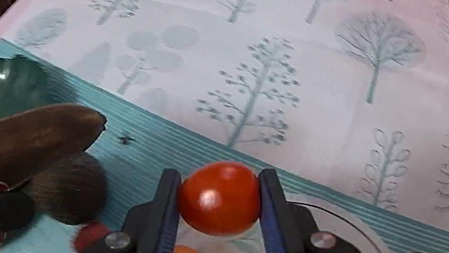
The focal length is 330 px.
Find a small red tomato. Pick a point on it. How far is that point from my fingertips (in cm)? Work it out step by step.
Where the fingertips would meet: pixel (221, 182), depth ≈ 12.9 cm
Small red tomato: pixel (218, 198), depth ≈ 10.7 cm
Forward = object depth − fingertip depth = 10.7 − 12.9 = -2.2 cm
Right of the fingertips ≈ -0.1 cm
Down from the fingertips ≈ -0.1 cm
Distance = √(forward² + right² + down²) = √((-2.2)² + (-0.1)² + (-0.1)²) = 2.2 cm
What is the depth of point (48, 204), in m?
0.21
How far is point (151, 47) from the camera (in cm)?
34.9
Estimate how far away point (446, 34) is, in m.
0.30
